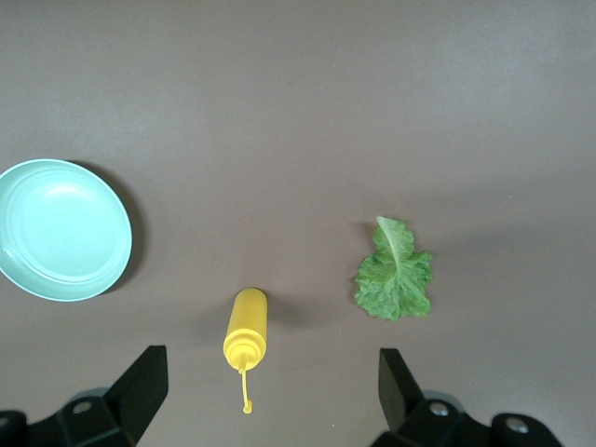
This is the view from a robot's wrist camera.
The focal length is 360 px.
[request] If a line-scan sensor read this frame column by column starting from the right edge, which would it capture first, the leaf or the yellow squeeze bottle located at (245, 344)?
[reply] the leaf
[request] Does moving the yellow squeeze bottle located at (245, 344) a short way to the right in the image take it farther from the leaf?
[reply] no
